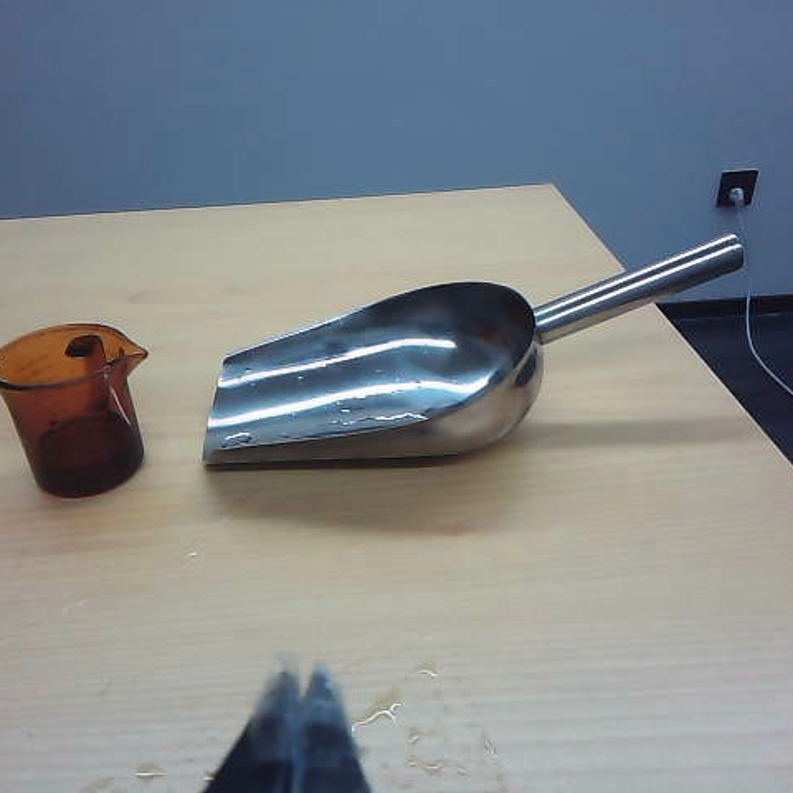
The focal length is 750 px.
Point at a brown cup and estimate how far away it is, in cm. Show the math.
Pixel: (68, 408)
Opposite edges: (41, 329), (126, 478)
Apparent size = √((126 - 41)² + (478 - 329)²) = 172 px
Physical size ≈ 7.8 cm
Depth = focal length · physical size / apparent size = 750 · 7.8 / 172 = 34.0 cm
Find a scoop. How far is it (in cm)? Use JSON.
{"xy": [390, 370], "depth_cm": 38.0}
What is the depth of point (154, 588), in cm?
29.2
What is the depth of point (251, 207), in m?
0.68
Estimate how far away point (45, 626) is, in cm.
27.8
